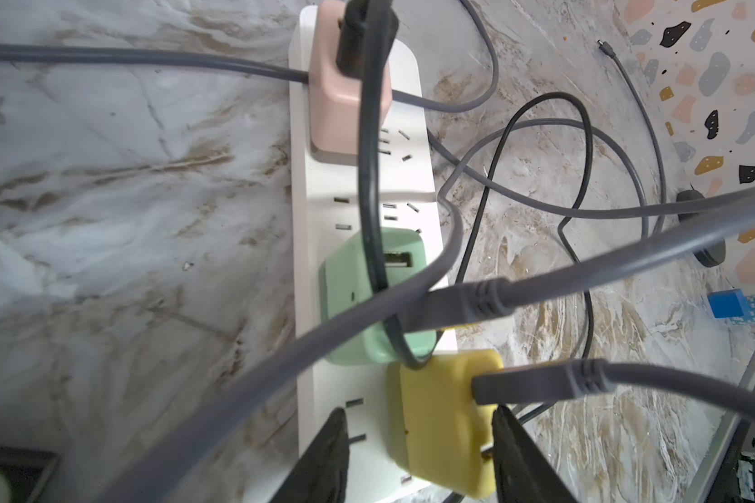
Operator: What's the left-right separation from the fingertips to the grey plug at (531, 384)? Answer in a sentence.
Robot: The lateral offset of the grey plug at (531, 384) from the gripper fingertips is 1.2 in to the right.
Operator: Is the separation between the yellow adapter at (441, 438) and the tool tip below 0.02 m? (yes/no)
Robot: Yes
